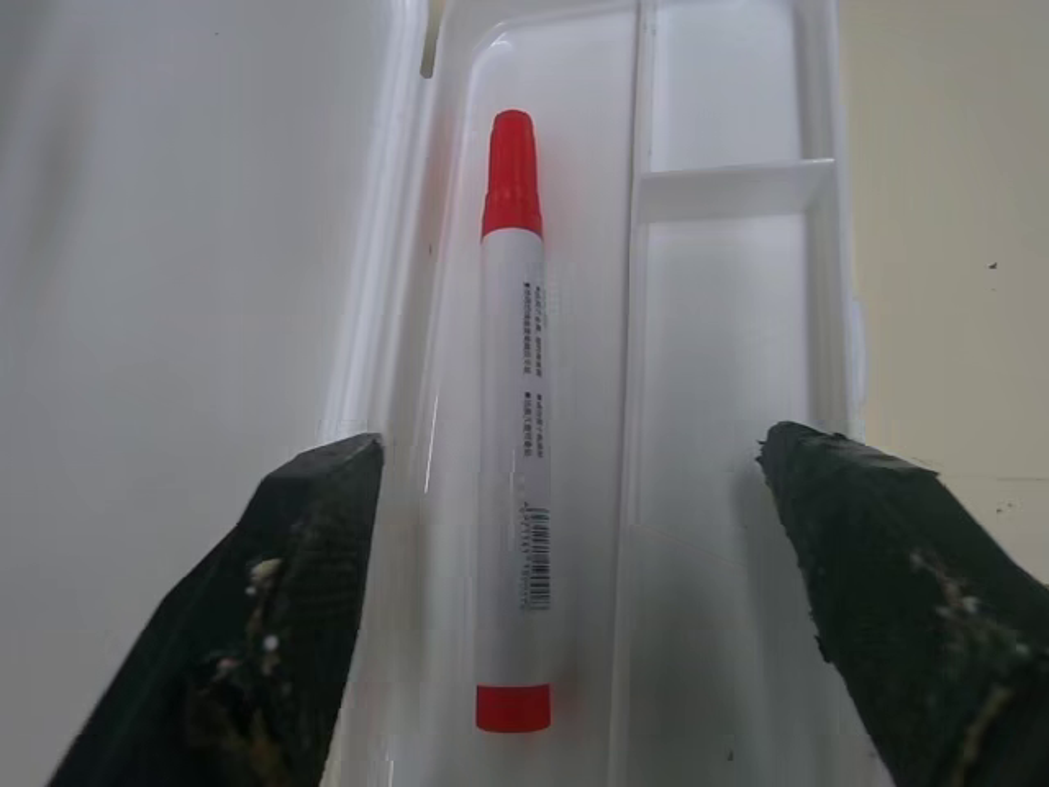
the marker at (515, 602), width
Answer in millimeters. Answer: 13 millimeters
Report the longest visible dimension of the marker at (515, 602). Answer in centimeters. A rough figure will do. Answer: 13 centimeters
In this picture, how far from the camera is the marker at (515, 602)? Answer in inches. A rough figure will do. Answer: 5 inches
